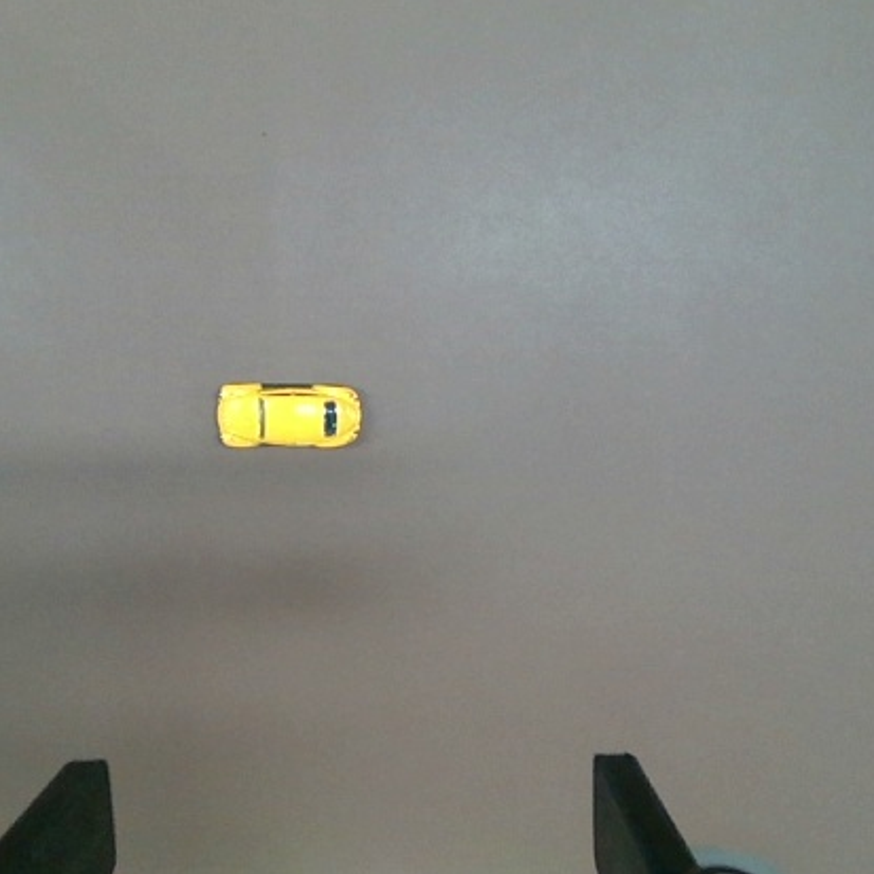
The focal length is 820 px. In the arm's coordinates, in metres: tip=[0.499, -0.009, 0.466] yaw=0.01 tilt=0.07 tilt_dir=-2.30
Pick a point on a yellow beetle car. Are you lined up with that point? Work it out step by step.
Yellow beetle car: at (257, 413)
Where the gripper would land: (416, 448)
Error right in the picture ≈ -0.113 m
Error up in the picture ≈ 0.031 m
Picture right, in the arm's axes = (cos(yaw), sin(yaw)) = (cos(0.01), sin(0.01)) = (1.000, 0.010)
Picture up, in the arm's axes = (-sin(yaw), cos(yaw)) = (-0.010, 1.000)
Move = error right × picture right + error up × picture up = -0.113 × (1.000, 0.010) + 0.031 × (-0.010, 1.000) = (-0.113, 0.030) m
New position = tip + move = (0.499, -0.009) + (-0.113, 0.030) = (0.386, 0.021) m
Distance to move = √((-0.113)² + 0.030²) = 0.117 m
Lined up (within 0.02 m)? 0.117 ≥ 0.02, so no
